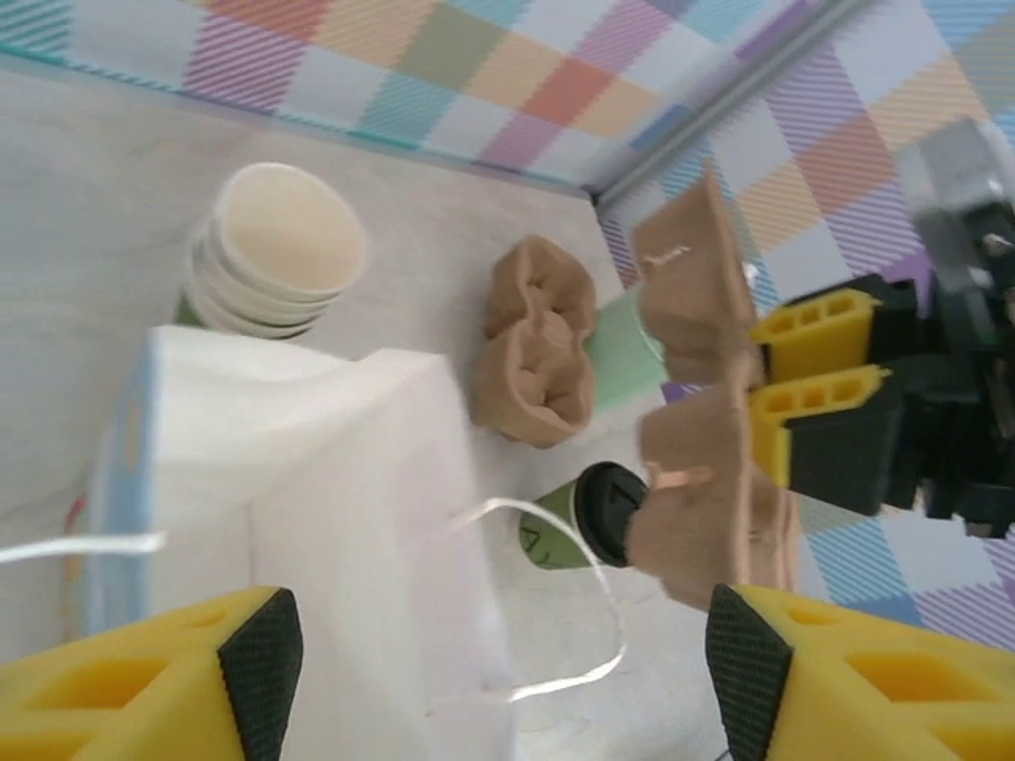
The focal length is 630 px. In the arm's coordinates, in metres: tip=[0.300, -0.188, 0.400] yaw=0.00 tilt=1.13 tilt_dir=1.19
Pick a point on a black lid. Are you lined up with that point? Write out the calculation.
Black lid: at (608, 490)
Spot straight below the gripper: (88, 723)
Error right in the picture ≈ 0.308 m
Error up in the picture ≈ 0.171 m
Picture right, in the arm's axes = (cos(yaw), sin(yaw)) = (cos(0.00), sin(0.00)) = (1.000, 0.000)
Picture up, in the arm's axes = (-sin(yaw), cos(yaw)) = (0.000, 1.000)
Move = error right × picture right + error up × picture up = 0.308 × (1.000, 0.000) + 0.171 × (0.000, 1.000) = (0.308, 0.171) m
Target = tip + move = (0.300, -0.188) + (0.308, 0.171) = (0.608, -0.017) m
Length of the move = √(0.308² + 0.171²) = 0.352 m
Lined up (within 0.02 m)? 0.352 ≥ 0.02, so no
